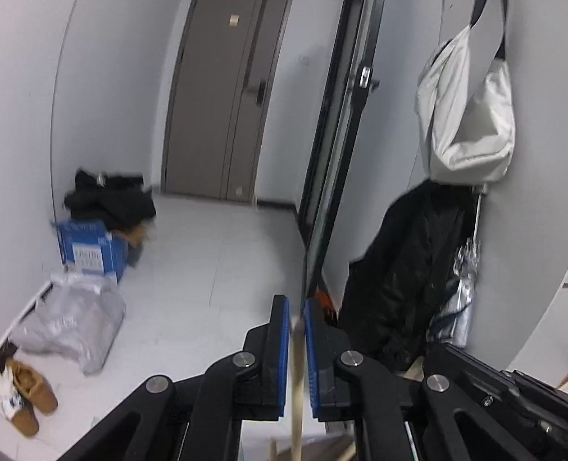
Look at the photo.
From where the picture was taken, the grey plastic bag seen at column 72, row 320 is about 26.9 inches away.
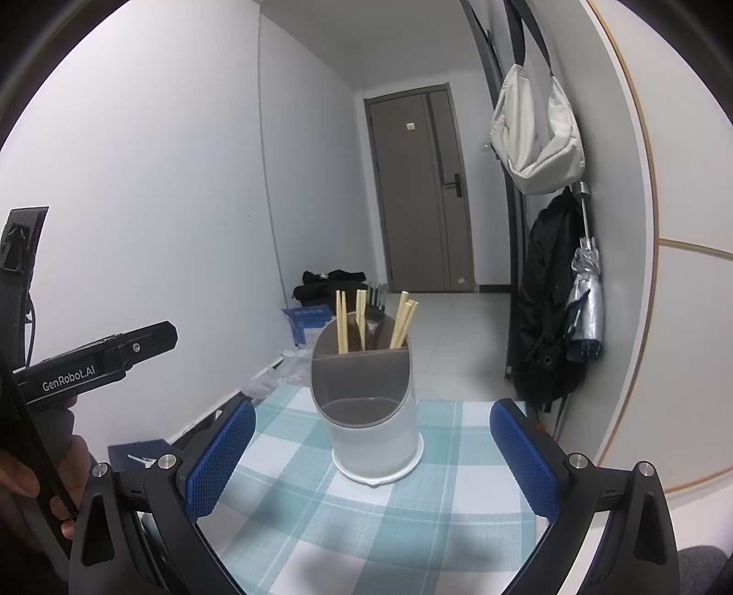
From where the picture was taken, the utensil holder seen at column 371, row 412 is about 10.8 inches away.
